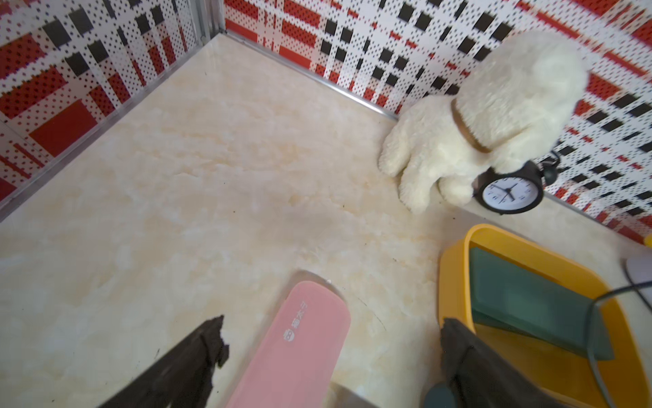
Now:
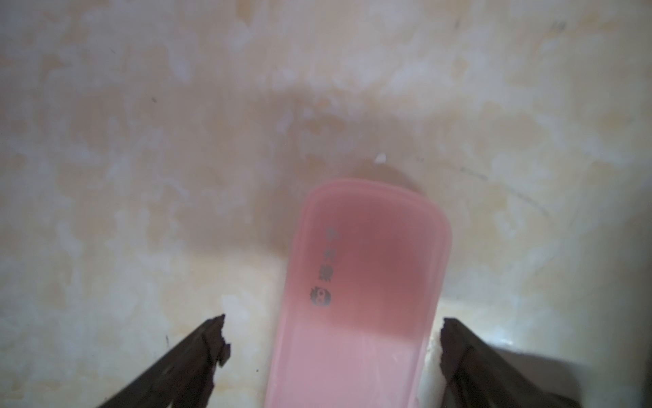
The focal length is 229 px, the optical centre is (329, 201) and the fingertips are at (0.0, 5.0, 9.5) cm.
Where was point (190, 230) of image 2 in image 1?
[219, 281]
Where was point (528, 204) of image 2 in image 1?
[380, 323]
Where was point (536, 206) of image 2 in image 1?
[382, 324]
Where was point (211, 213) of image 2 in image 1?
[236, 276]
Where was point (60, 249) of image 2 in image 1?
[111, 261]
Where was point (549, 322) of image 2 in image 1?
[382, 386]
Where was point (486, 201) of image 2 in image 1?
[365, 316]
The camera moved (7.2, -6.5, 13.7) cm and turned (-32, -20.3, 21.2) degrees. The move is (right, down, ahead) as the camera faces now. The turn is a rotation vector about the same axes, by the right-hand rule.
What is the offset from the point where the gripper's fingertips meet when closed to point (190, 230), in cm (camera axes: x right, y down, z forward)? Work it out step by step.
In image 1: (219, 281)
Lens distortion: small
Without the rotation = (219, 281) rotated by (32, 20.3, -21.2) degrees = (320, 165)
Shift in x = 320 - 190 = 130 px
Pixels from centre = 320 - 329 = -9 px
Depth = (focal length × move right - pixels from centre × move ahead) / shift = (229 × 7.2 - (-9) × 13.7) / 130 = (1648.8 - (-123.3)) / 130 = 1772.1 / 130 = 13.6 cm
Right of the camera = (x - centre x) × depth / focal length = (190 - 329) × 13.6 / 229 = -8.3 cm
Down from the camera = (y - centre y) × depth / focal length = (230 - 201) × 13.6 / 229 = 1.7 cm
From the fingertips = (right, down, depth) - fingertips = (-8.3, 1.7, 13.6) - (0.0, 5.0, 9.5) = (-8.3, -3.3, 4.1) cm
Between the fingers? no
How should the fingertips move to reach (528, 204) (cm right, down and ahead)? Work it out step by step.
In image 1: (380, 323)
Lens distortion: small, but non-square pixels can throw off triangulation
Estimated depth ≈ 11.4 cm
Right of the camera = (x - centre x) × depth / focal length = (528 - 329) × 11.4 / 229 = 9.9 cm
Down from the camera = (y - centre y) × depth / focal length = (204 - 201) × 11.4 / 229 = 0.1 cm
From the fingertips = (right, down, depth) - fingertips = (9.9, 0.1, 11.4) - (0.0, 5.0, 9.5) = (9.9, -4.9, 1.9) cm
Between the fingers? no
